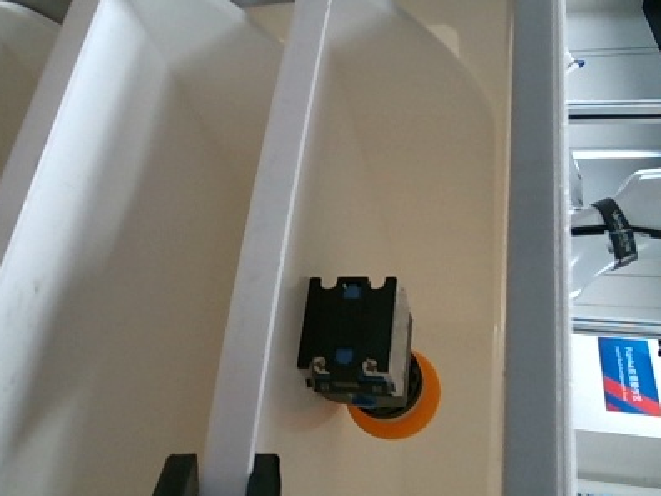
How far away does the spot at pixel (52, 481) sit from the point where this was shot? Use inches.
7 inches.
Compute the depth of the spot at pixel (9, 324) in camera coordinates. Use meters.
0.16 meters from the camera.
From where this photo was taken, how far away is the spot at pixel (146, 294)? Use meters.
About 0.21 meters from the camera.
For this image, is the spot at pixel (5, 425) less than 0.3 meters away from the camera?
Yes
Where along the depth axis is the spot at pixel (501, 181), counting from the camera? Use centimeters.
17 centimeters from the camera.
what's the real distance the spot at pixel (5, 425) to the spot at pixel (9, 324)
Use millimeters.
Somewhere around 26 millimeters.
